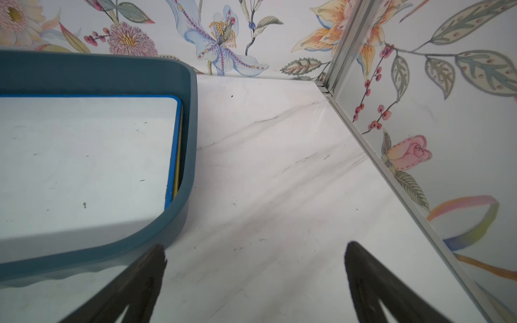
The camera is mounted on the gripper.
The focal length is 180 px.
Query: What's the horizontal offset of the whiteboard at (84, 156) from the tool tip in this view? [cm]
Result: 19.0 centimetres to the left
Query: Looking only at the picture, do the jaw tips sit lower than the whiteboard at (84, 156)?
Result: yes
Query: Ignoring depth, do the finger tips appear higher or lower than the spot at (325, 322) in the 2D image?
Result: higher
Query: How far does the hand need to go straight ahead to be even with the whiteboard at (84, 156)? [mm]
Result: approximately 116 millimetres
